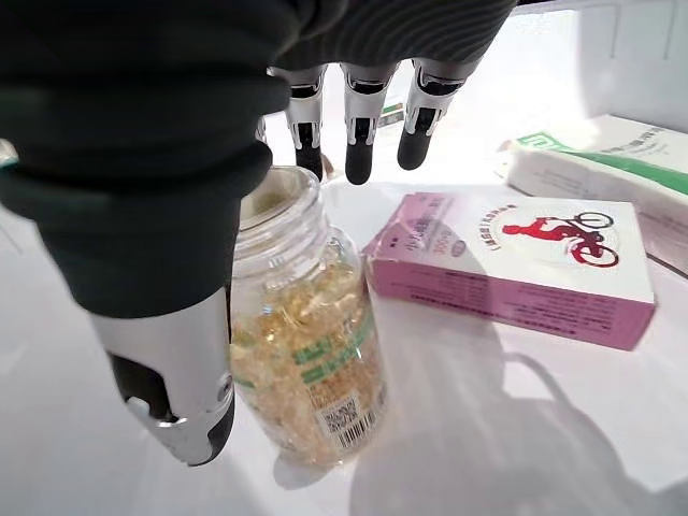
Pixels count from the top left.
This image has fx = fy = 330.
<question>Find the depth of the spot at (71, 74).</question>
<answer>4 centimetres</answer>
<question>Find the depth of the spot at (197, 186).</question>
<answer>5 centimetres</answer>
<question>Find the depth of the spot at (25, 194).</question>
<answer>4 centimetres</answer>
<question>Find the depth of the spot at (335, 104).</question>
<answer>38 centimetres</answer>
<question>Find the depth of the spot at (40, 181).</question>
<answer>4 centimetres</answer>
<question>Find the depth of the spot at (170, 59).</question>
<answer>4 centimetres</answer>
